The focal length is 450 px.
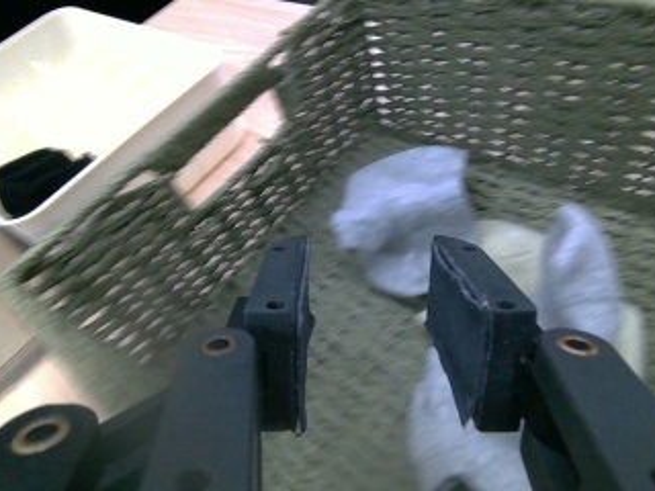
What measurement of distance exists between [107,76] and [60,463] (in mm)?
479

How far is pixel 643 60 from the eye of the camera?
8.11 inches

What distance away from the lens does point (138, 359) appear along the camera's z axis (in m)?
0.261

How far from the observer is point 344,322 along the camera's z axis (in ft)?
0.859

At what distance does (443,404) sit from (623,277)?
0.128 meters

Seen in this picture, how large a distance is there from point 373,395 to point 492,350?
0.172 m

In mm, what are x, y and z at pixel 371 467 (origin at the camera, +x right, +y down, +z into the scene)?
(21, 107, 214)

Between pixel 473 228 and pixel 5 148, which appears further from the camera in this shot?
pixel 5 148

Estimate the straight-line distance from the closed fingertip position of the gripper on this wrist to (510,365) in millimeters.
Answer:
45

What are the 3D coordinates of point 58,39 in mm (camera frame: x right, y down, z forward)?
(-298, -228, 489)

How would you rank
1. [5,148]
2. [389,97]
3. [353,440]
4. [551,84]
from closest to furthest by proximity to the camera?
[353,440] < [551,84] < [389,97] < [5,148]

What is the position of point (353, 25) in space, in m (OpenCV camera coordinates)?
(0.017, -0.143, 0.287)

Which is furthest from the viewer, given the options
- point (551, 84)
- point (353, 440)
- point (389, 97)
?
point (389, 97)

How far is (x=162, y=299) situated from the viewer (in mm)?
257

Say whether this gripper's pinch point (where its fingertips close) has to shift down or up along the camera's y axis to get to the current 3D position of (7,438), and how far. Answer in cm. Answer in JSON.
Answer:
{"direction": "down", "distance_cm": 1.8}

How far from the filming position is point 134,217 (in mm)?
221

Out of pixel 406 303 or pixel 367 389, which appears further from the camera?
pixel 406 303

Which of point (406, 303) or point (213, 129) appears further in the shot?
point (406, 303)

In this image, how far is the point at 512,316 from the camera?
0.073 metres

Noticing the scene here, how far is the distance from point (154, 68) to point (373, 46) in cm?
23.1

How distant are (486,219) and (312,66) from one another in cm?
14.5

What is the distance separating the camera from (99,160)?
29.4 cm

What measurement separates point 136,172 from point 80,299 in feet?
0.222

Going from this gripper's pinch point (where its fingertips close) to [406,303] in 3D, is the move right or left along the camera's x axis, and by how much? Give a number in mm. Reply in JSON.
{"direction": "right", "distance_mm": 36}

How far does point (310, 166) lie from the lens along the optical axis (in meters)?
0.314

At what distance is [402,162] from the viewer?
0.282m

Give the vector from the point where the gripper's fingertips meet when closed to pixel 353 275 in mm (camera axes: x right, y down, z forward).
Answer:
(6, 12, 167)
